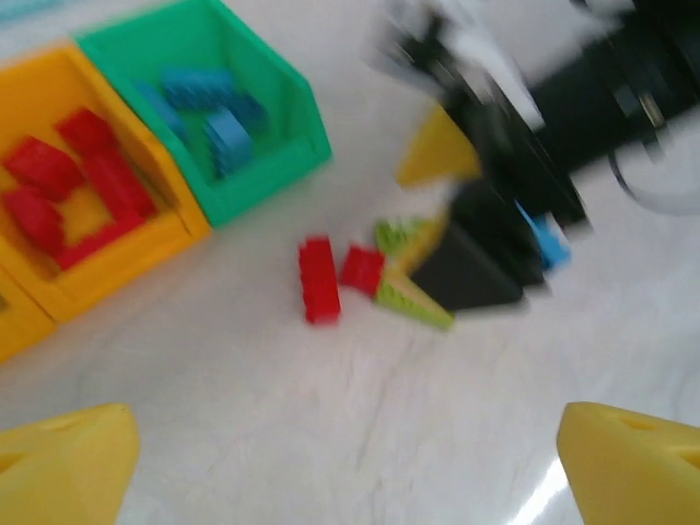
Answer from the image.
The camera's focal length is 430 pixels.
Give the sideways direction in the photo in which the green bin near [190, 33] must be moved to align with the gripper. right
From the camera's view, to reach the green bin near [190, 33], which way must the red lego near [319, 283] travel horizontally? left
In the camera frame, which vertical direction should the end effector take to avoid the green bin near [190, 33]: down or up? down
Horizontally in the photo, is the path from the orange bin near [45, 88] to the red lego near [319, 283] to the right or to the left? right
Up or down in the image: which way must the orange bin near [45, 88] move to reach the red lego near [319, 283]? down
